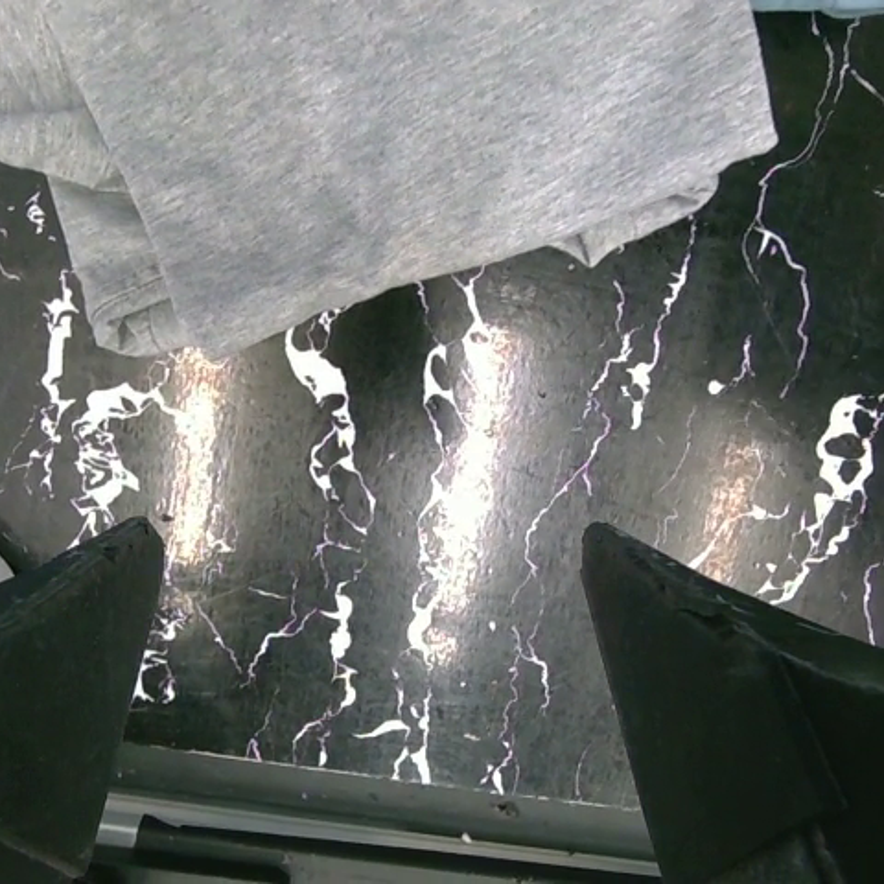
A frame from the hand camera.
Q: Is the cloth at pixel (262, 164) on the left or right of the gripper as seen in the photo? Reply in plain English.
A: Left, judging by the image.
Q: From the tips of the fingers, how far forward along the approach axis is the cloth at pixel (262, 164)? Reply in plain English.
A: Around 14 centimetres to go.
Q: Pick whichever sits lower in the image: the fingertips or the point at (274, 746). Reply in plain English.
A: In the image, the point at (274, 746) appears lower than the fingertips.
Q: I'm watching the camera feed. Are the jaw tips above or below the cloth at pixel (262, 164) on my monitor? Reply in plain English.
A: In the image, the jaw tips are below the cloth at pixel (262, 164).
